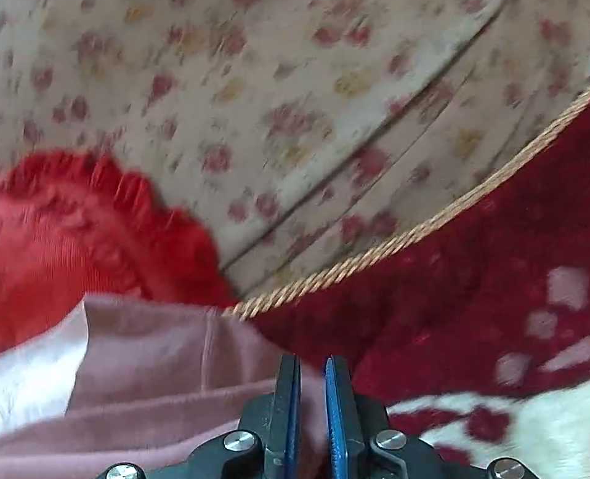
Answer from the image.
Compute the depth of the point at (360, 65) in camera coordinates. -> 28.4 cm.
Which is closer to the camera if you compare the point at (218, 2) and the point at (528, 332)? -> The point at (528, 332).
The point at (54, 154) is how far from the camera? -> 31.6 cm.
